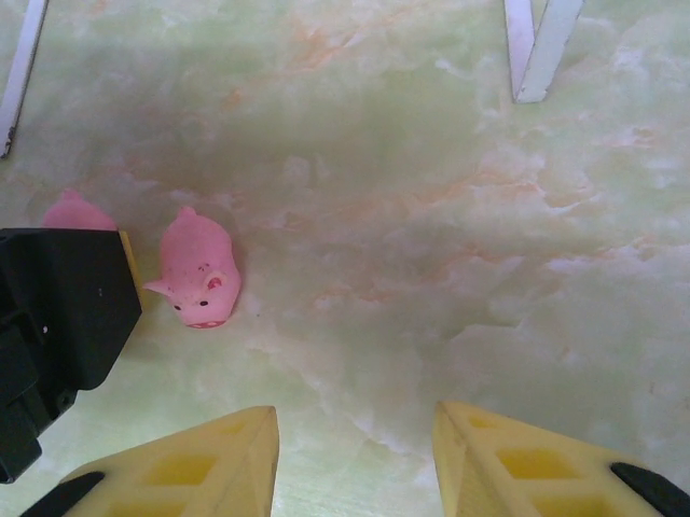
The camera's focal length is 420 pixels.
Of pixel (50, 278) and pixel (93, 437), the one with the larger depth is pixel (93, 437).
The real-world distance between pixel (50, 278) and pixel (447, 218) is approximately 14.8 centimeters.
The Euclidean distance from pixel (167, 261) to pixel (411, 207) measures 10.5 centimeters.
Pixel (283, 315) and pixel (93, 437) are 9.9 centimeters apart.
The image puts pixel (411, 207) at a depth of 18.6 centimeters.
